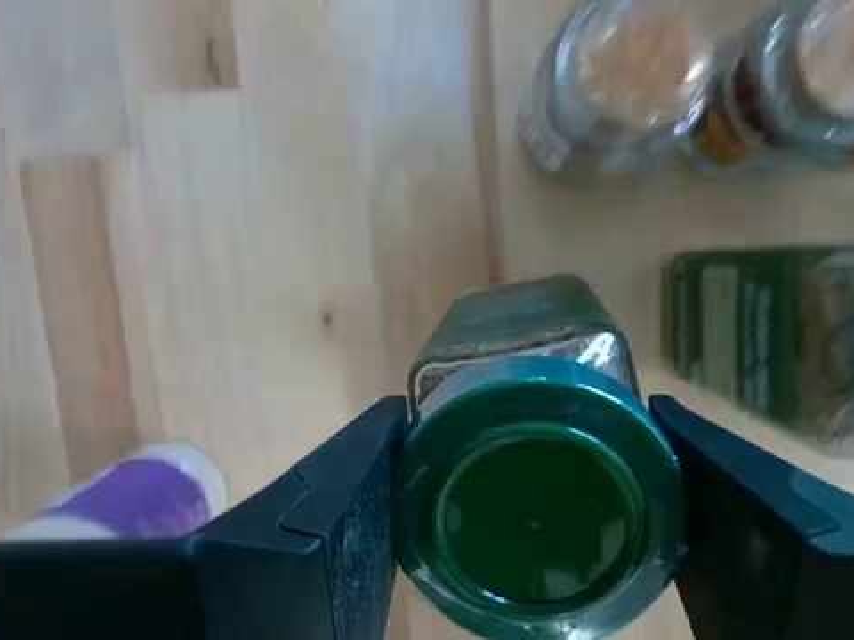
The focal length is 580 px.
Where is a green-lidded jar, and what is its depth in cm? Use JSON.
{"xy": [536, 489], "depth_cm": 8.0}
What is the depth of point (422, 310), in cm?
23.4
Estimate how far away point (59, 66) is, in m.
0.215
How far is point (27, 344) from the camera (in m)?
0.226
